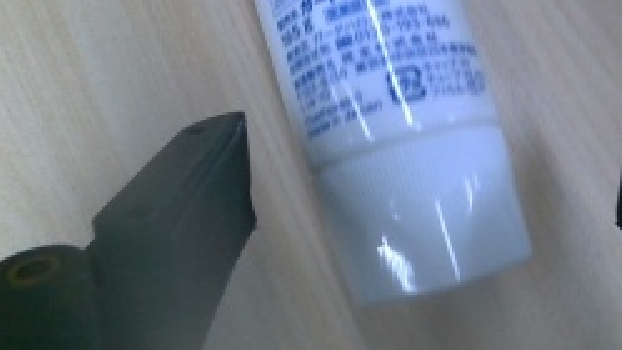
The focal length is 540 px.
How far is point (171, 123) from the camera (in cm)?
13.1
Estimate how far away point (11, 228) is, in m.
0.128
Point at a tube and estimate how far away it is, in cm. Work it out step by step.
Location: (370, 48)
Edges: (273, 66), (462, 7)
Size in pixels = √((462 − 273)² + (66 − 7)²) = 198 px
Actual size ≈ 3.9 cm
Depth = focal length × actual size / size in pixels = 540 × 3.9 / 198 = 10.6 cm
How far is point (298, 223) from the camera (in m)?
0.130
